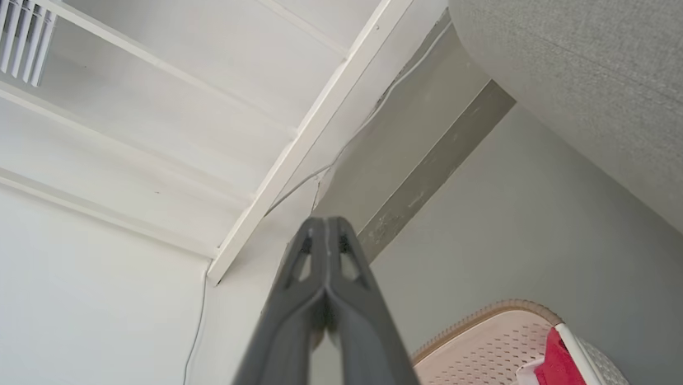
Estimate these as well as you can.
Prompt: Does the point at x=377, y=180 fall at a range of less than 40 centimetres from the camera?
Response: no

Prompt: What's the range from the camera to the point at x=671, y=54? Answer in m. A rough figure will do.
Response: 0.19 metres

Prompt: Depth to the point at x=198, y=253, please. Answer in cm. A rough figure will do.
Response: 99 centimetres

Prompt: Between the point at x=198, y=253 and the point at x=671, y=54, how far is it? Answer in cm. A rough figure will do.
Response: 97 centimetres

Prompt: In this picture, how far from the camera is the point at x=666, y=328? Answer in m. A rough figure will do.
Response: 0.42 metres

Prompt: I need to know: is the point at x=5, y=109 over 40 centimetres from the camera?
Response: yes

